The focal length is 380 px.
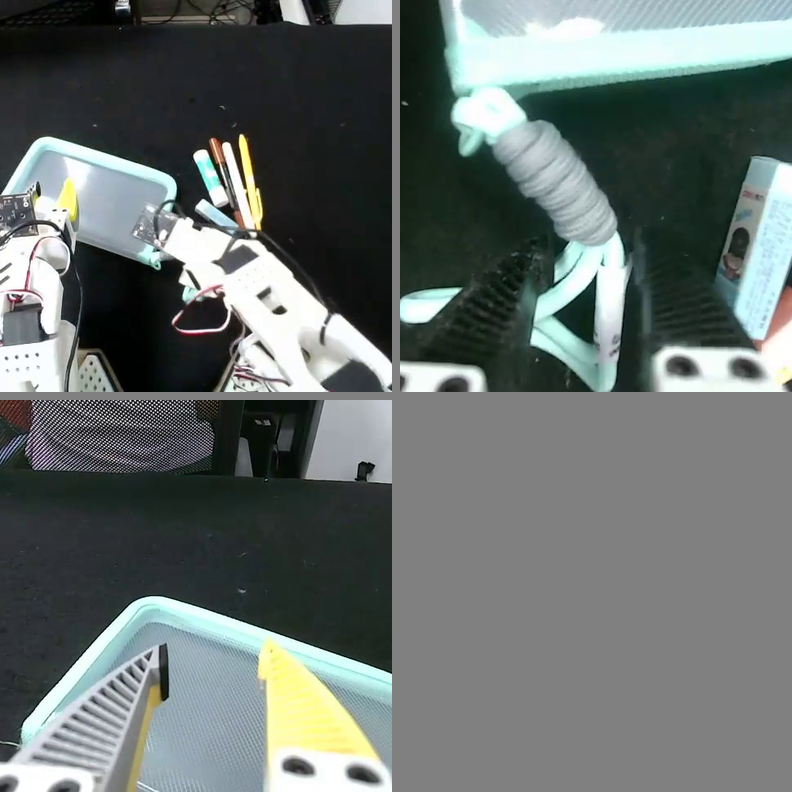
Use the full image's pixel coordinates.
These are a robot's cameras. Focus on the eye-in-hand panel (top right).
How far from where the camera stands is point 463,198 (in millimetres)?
119

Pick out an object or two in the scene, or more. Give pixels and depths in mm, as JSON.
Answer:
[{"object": "teal strap", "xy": [597, 324], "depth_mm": 117}, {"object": "small box", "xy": [770, 249], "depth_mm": 127}]

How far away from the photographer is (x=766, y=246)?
0.416 ft

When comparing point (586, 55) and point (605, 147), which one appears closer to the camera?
point (586, 55)

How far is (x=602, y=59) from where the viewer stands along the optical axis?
0.089m

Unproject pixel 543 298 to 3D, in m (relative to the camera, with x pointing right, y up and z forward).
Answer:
(-0.016, -0.031, 0.116)

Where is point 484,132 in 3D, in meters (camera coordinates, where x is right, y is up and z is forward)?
(-0.025, 0.014, 0.084)

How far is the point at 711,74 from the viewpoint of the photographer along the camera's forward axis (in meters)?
0.127

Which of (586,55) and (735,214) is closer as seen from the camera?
(586,55)

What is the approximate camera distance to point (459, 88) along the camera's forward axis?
82 mm

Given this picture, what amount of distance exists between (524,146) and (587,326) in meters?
0.078

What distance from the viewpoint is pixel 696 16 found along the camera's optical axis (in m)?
0.119

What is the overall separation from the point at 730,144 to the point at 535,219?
0.071 m

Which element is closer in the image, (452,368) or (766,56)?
(452,368)

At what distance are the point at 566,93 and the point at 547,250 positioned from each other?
0.049m

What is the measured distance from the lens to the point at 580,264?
11.4cm

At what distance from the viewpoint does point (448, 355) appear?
0.264 feet

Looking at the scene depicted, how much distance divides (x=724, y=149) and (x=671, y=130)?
0.021 metres
